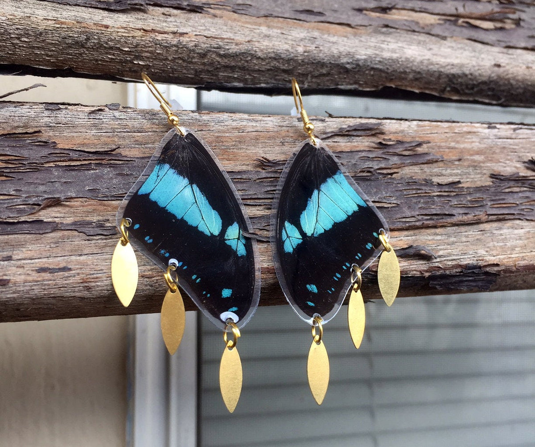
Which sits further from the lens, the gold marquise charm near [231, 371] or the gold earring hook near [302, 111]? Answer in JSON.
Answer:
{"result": "gold earring hook"}
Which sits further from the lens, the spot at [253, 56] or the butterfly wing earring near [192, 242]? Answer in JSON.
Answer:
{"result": "spot at [253, 56]"}
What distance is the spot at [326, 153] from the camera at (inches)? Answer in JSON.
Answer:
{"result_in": 7.0}
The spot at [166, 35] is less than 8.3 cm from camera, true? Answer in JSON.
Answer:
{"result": false}
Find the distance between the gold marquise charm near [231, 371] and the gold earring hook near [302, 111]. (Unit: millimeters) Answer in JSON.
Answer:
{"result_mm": 75}
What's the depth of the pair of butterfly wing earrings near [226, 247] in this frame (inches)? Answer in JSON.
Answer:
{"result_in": 6.3}
